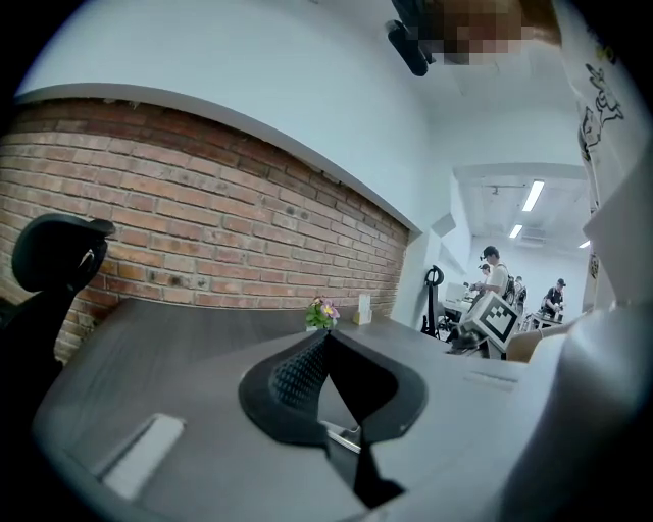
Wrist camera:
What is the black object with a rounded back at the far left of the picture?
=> A black chair
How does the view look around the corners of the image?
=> The corners are dark, and the wide-angle lens makes the scene look curved.
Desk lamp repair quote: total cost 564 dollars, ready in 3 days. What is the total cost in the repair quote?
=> The total cost is 564 dollars.
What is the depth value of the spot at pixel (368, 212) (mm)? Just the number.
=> 936
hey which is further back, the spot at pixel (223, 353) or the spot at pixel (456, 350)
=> spot at pixel (223, 353)
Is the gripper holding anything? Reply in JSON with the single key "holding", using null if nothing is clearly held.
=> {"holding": null}
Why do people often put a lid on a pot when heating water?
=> A lid keeps heat in, so the water boils faster.
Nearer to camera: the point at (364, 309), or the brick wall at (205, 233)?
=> brick wall
